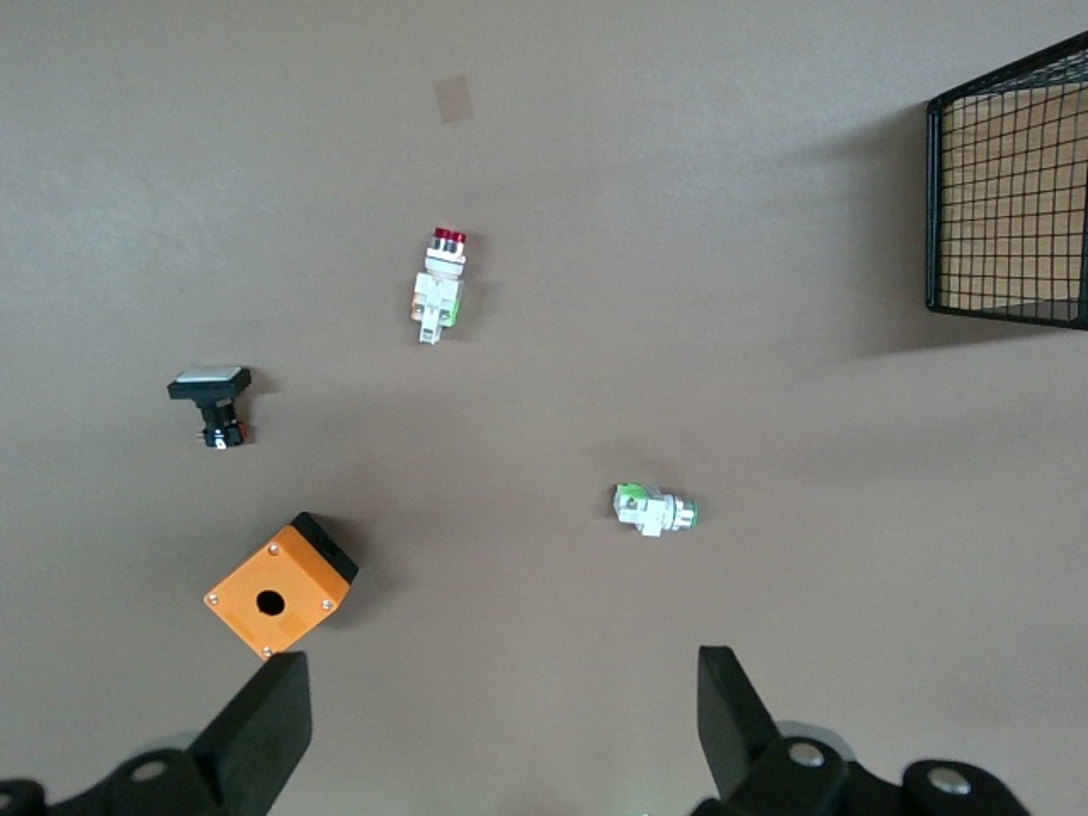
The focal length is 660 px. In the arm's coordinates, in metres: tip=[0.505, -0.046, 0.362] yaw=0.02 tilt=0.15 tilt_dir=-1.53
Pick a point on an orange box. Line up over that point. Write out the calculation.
Orange box: pixel (296, 578)
Spot straight below the gripper: (534, 383)
Offset right in the picture ≈ -0.179 m
Offset up in the picture ≈ -0.130 m
Picture right, in the arm's axes = (cos(yaw), sin(yaw)) = (cos(0.02), sin(0.02)) = (1.000, 0.020)
Picture up, in the arm's axes = (-sin(yaw), cos(yaw)) = (-0.020, 1.000)
Move = offset right · picture right + offset up · picture up = -0.179 · (1.000, 0.020) + (-0.130) · (-0.020, 1.000) = (-0.176, -0.134) m
New position = tip + move = (0.505, -0.046) + (-0.176, -0.134) = (0.329, -0.180) m
Distance to move = √((-0.176)² + (-0.134)²) = 0.221 m
Lined up before moving (within 0.02 m)? 0.221 ≥ 0.02, so no
